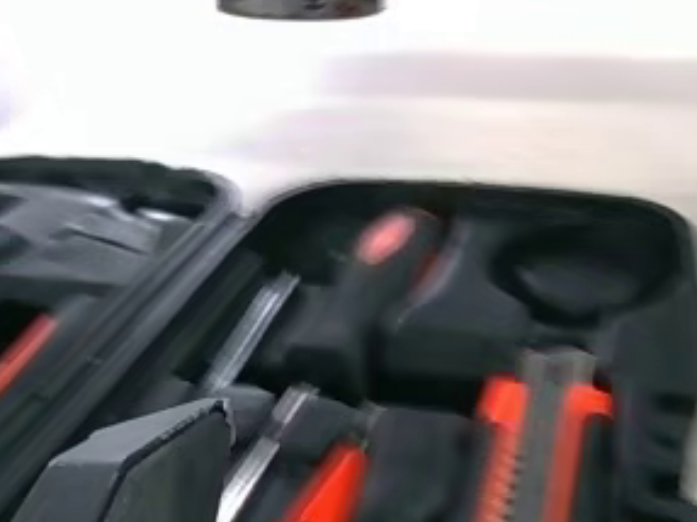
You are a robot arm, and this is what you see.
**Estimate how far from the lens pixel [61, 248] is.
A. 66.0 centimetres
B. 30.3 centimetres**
B

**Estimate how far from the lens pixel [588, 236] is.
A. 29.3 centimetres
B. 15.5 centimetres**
A

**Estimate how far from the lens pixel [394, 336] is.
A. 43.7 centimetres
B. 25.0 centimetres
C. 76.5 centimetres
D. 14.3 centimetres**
B

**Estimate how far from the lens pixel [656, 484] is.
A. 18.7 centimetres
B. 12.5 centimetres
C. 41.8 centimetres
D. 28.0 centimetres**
A

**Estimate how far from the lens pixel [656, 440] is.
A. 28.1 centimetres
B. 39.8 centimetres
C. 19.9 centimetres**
C

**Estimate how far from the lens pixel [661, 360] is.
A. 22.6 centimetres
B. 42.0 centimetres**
A

